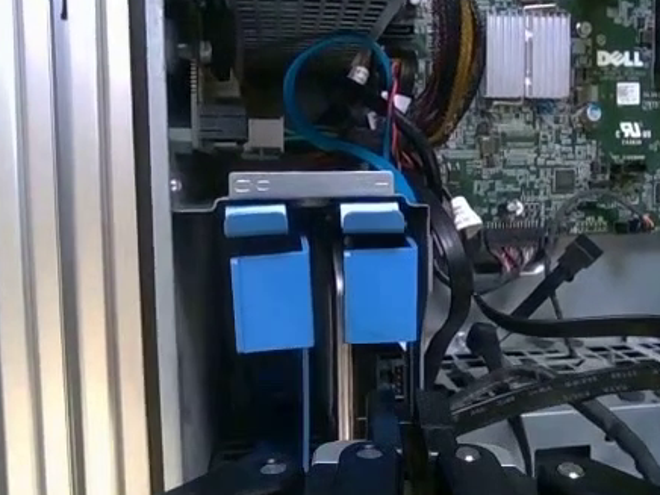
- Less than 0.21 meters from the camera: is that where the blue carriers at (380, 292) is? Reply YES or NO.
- YES.
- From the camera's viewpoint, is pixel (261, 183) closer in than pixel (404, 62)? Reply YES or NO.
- YES.
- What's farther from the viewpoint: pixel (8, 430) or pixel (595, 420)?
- Pixel (8, 430).
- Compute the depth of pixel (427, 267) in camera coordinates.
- 0.177 meters.
